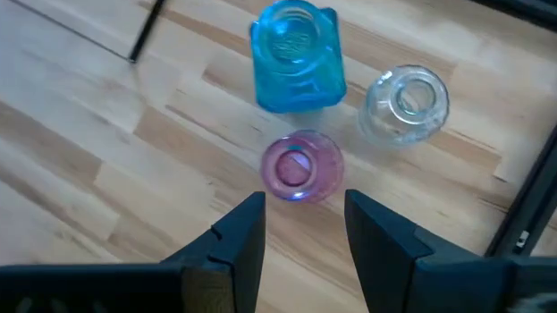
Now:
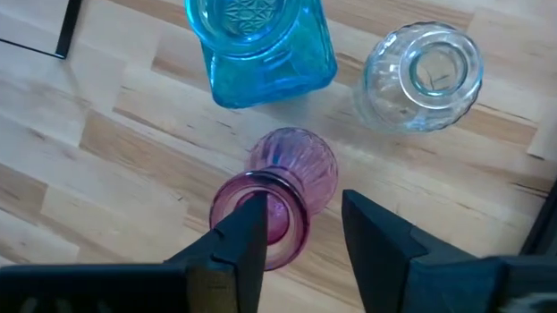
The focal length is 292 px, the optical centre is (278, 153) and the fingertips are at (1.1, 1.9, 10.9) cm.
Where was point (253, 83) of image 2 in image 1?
[286, 94]
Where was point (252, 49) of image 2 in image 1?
[291, 69]
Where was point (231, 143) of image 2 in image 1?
[258, 143]
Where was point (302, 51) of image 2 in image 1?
[323, 76]
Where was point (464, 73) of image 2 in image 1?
[434, 101]
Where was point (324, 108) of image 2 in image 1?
[335, 122]
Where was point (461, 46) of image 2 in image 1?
[432, 82]
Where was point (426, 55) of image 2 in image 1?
[408, 87]
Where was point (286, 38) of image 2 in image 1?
[313, 66]
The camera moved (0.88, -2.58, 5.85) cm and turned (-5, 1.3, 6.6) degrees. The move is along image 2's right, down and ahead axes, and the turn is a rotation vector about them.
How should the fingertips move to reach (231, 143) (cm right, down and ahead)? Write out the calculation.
In image 1: (258, 143)
Lens distortion: small
With the camera's turn undone = (258, 143) rotated by (5, -1.3, -6.6) degrees = (249, 120)
Disparity in y = 120 - 143 = -23 px
Pixels from centre = 120 - 153 = -33 px
Depth = (focal length * move down - pixels from centre * move ahead) / disparity = (292 * (-2.58) - (-33) * 5.85) / (-23) = (-753.36 - (-193.05)) / (-23) = -560.31 / (-23) = 24.4 cm
Right of the camera = (x - centre x) * depth / focal length = (231 - 278) * 24.4 / 292 = -3.9 cm
Down from the camera = (y - centre y) * depth / focal length = (143 - 153) * 24.4 / 292 = -0.8 cm
Offset = (right, down, depth) - fingertips = (-3.9, -0.8, 24.4) - (1.1, 1.9, 10.9) = (-5.0, -2.7, 13.5) cm
Would the fingertips close on that exact spot? no
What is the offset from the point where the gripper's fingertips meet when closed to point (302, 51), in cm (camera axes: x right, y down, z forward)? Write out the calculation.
In image 1: (323, 76)
Lens distortion: small
With the camera's turn undone = (323, 76) rotated by (5, -1.3, -6.6) degrees = (307, 44)
Disparity in y = 44 - 51 = -7 px, too small to triangulate
Estimated depth: about 13.2 cm
Right of the camera = (x - centre x) * depth / focal length = (302 - 278) * 13.2 / 292 = 1.1 cm
Down from the camera = (y - centre y) * depth / focal length = (51 - 153) * 13.2 / 292 = -4.6 cm
Offset = (right, down, depth) - fingertips = (1.1, -4.6, 13.2) - (1.1, 1.9, 10.9) = (0.0, -6.5, 2.3) cm
Would the fingertips close on that exact spot? no
